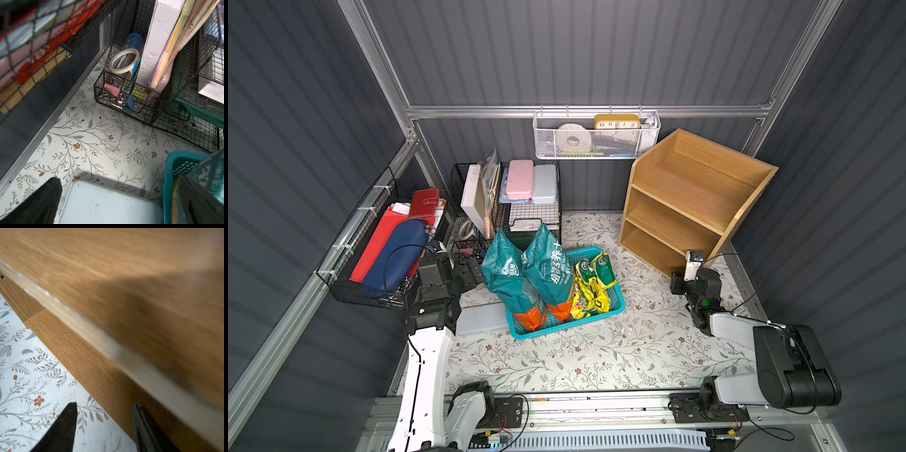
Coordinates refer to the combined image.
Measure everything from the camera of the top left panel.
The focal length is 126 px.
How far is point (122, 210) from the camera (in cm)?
26.3
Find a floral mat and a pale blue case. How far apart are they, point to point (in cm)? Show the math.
Floral mat: at (95, 139), depth ≈ 34.5 cm
Pale blue case: at (110, 203), depth ≈ 26.5 cm
Offset in the image plane ≈ 11.9 cm
Depth offset = 34.5 - 26.5 = 8.0 cm
Straight-line distance = √(offset in the image plane² + depth offset²) = √(11.9² + 8.0²) = 14.3 cm
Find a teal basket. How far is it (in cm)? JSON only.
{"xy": [170, 161], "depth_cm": 24.1}
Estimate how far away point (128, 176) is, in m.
0.315
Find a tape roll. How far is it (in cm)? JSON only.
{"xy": [125, 61], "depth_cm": 37.7}
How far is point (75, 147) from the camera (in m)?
0.330
